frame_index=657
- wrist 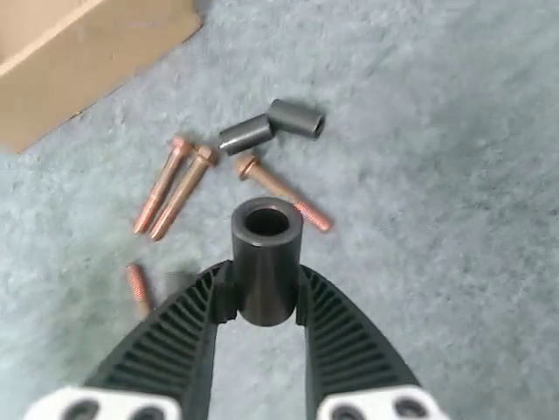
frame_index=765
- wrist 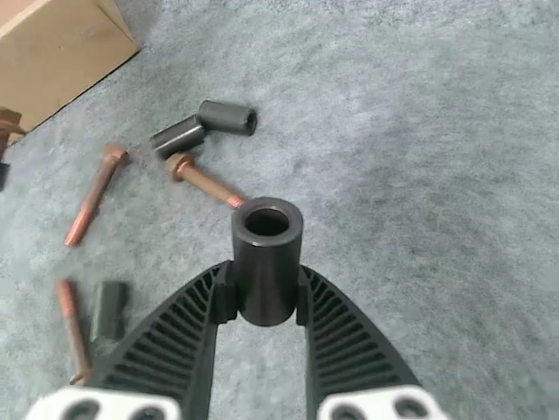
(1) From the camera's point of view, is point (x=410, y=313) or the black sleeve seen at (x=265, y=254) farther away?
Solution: point (x=410, y=313)
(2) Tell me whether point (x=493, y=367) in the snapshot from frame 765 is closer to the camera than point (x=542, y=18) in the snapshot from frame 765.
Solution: yep
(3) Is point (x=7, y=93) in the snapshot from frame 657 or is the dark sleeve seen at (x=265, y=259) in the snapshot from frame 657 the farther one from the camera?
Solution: point (x=7, y=93) in the snapshot from frame 657
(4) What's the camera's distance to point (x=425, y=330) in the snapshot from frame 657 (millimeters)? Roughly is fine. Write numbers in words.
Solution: two hundred thirty millimetres
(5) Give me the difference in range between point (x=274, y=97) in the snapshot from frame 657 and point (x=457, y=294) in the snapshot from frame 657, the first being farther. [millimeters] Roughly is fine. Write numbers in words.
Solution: forty-three millimetres
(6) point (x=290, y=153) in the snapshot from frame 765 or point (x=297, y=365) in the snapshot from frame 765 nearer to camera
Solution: point (x=297, y=365) in the snapshot from frame 765
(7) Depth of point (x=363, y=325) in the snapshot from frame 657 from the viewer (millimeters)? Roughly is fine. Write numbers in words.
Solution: ninety-nine millimetres
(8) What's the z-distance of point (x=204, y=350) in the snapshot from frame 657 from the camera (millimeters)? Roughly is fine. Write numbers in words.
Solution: ninety-three millimetres
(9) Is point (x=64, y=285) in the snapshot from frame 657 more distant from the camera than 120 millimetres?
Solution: yep
